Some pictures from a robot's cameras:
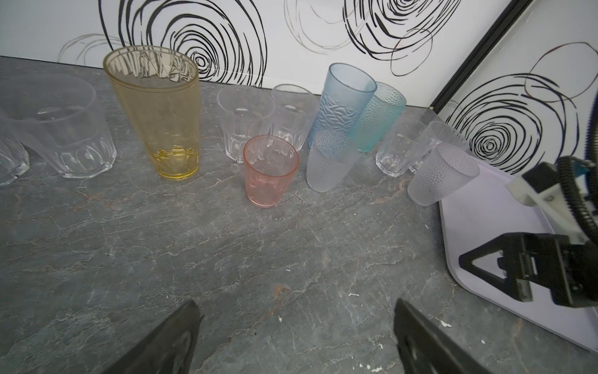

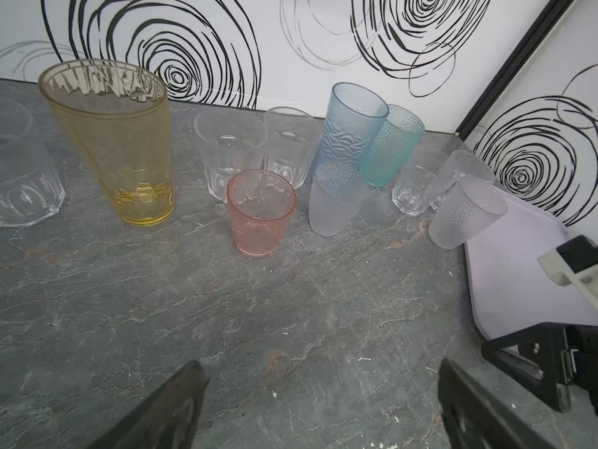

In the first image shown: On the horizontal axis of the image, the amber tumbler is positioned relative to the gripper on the left.
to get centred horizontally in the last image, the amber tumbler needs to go right.
